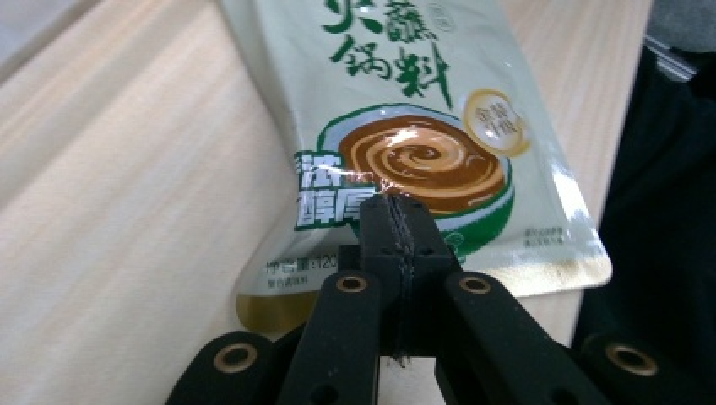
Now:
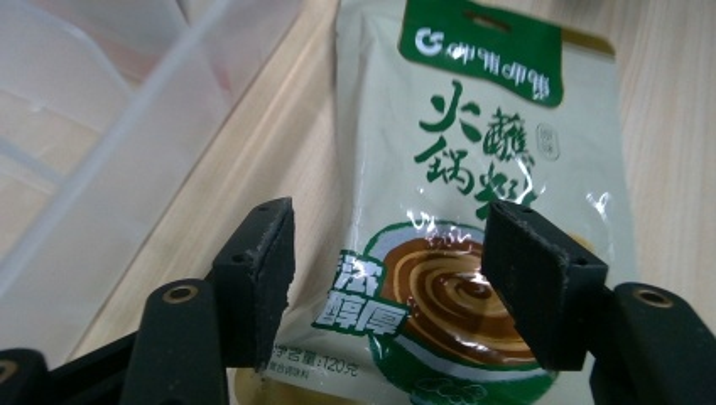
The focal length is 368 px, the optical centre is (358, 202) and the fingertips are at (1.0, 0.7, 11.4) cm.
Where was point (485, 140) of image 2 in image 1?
[387, 29]
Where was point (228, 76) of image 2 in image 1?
out of view
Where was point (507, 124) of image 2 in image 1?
[401, 9]
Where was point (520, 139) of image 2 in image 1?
[418, 20]
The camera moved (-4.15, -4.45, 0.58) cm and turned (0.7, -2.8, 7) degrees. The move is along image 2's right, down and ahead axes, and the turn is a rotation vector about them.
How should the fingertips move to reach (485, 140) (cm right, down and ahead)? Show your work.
Match in image 1: (387, 29)
Lens distortion: small
Without the rotation = (387, 29) rotated by (-0.7, 2.8, -7) degrees = (384, 31)
Shift in y = 31 - 140 = -109 px
Pixels from centre = 31 - 202 = -171 px
Depth = (focal length * move down - pixels from centre * move ahead) / shift = (368 * (-4.45) - (-171) * 0.58) / (-109) = (-1637.6 - (-99.18)) / (-109) = -1538.42 / (-109) = 14.1 cm
Right of the camera = (x - centre x) * depth / focal length = (485 - 358) * 14.1 / 368 = 4.9 cm
Down from the camera = (y - centre y) * depth / focal length = (140 - 202) * 14.1 / 368 = -2.4 cm
From the fingertips = (right, down, depth) - fingertips = (4.9, -2.4, 14.1) - (1.0, 0.7, 11.4) = (3.9, -3.1, 2.7) cm
Between the fingers? no
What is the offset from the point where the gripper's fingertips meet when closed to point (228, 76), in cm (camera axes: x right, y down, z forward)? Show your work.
Match in image 1: out of view, so can't triangulate
Estimated depth: about 12.0 cm
Right of the camera = (x - centre x) * depth / focal length = (228 - 358) * 12.0 / 368 = -4.2 cm
Down from the camera = (y - centre y) * depth / focal length = (76 - 202) * 12.0 / 368 = -4.1 cm
From the fingertips = (right, down, depth) - fingertips = (-4.2, -4.1, 12.0) - (1.0, 0.7, 11.4) = (-5.2, -4.8, 0.6) cm
Between the fingers? no
